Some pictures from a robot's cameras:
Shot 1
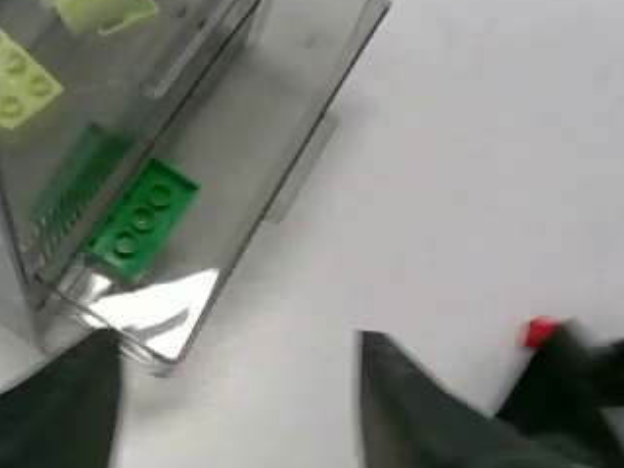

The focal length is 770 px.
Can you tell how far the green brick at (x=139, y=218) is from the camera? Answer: 39.8 cm
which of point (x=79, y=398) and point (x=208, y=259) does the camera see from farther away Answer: point (x=208, y=259)
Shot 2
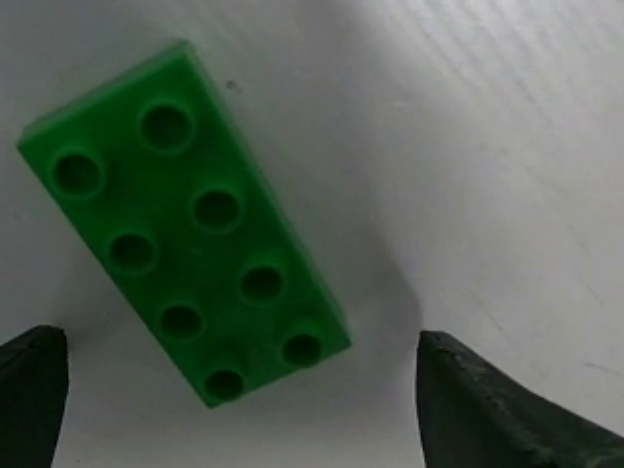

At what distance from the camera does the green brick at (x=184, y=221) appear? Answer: 12.9 cm
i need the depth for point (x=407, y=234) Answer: 14.7 cm
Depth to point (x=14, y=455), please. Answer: 11.6 cm
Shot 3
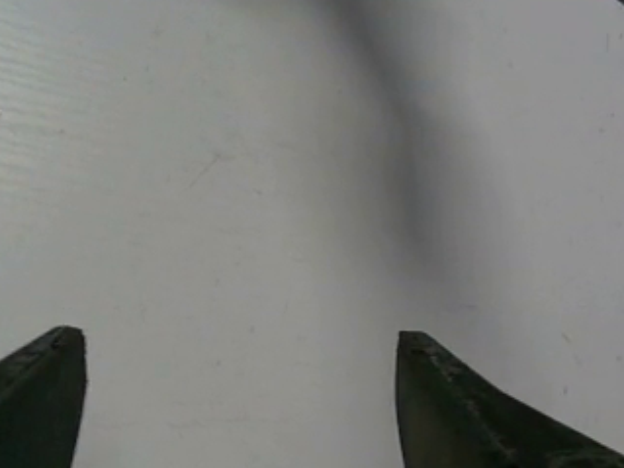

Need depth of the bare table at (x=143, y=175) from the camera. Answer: 31.0 cm
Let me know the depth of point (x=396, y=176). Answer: 42.0 cm
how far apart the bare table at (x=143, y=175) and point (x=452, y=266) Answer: 21.3 cm
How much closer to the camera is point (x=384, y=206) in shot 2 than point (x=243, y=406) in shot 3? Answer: 19.9 cm
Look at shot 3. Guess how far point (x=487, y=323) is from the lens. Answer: 47.7 cm
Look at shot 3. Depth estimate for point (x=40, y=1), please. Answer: 28.2 cm
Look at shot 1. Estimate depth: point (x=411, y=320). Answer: 49.1 cm
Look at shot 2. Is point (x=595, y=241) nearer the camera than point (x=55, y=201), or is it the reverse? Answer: point (x=55, y=201)
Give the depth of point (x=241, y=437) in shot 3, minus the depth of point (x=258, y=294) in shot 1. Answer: -12.9 cm
